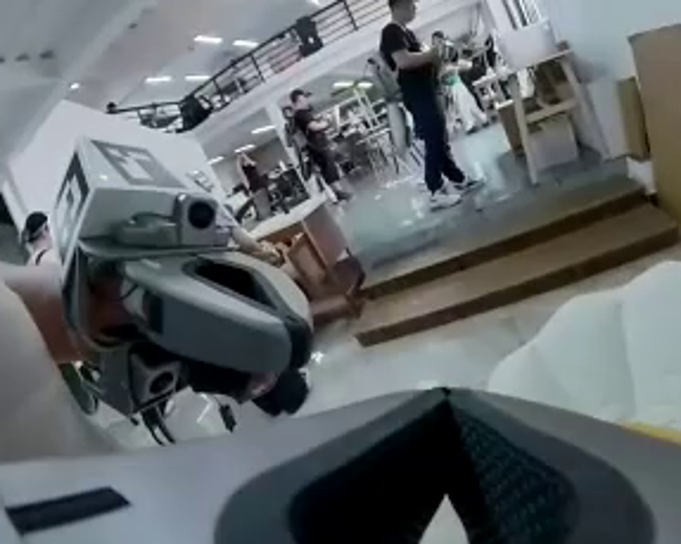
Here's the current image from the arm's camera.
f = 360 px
Is the surface at (508, 43) more distant from the camera than 1 m? Write 1 for yes and 0 for no. 1
How far from the camera would you say the surface at (551, 224) is? No need to be exact. Tell me briefly. 1.7 m from the camera.
Let me check the distance from the surface at (551, 224) to the surface at (172, 229). No need to be exact. Tell me briefly. About 1.9 m, straight-line.
is the surface at (473, 283) closer than 0.79 m to the camera
Write 1 for yes and 0 for no. 0
Checking: how far is the surface at (172, 229) from my camera right now? No need to be exact. Tell me briefly. I'd estimate 0.2 m.
Which of the surface at (511, 212) and the surface at (226, 348) is the camera farther from? Tell me briefly. The surface at (511, 212) lies farther out.
does the camera sit more than 1.6 m from the surface at (544, 169)
Write 1 for yes and 0 for no. 1
